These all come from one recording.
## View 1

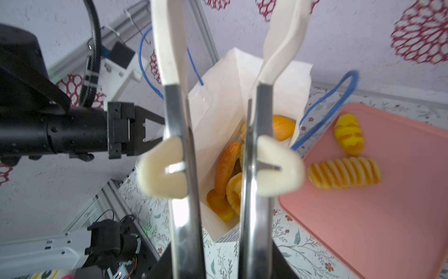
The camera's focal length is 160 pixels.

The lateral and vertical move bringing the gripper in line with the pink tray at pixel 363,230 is 11.6 inches to the right and 8.8 inches down.
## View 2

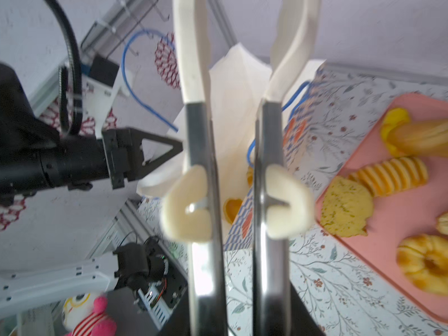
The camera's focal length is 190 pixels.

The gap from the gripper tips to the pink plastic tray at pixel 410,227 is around 16.7 inches.
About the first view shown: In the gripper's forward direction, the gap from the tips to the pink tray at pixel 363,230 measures 5.6 inches.
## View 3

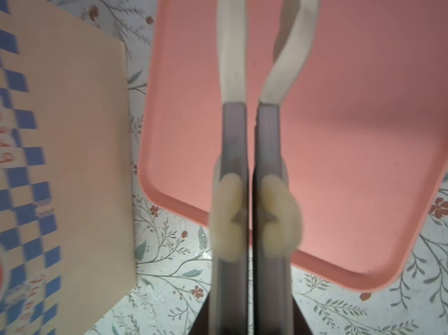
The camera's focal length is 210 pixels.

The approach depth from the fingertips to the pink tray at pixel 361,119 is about 4.3 inches.
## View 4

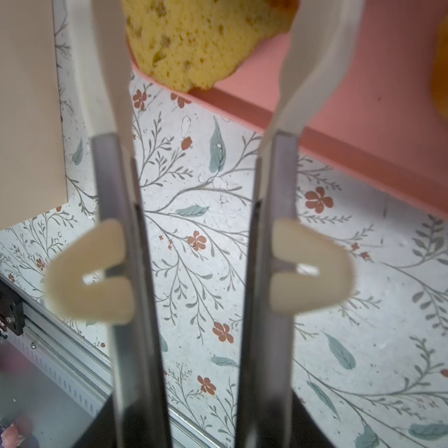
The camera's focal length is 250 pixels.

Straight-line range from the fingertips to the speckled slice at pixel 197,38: 5.2 inches.
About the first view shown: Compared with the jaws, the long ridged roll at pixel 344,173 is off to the right.
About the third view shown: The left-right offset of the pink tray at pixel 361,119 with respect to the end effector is 3.6 inches to the right.
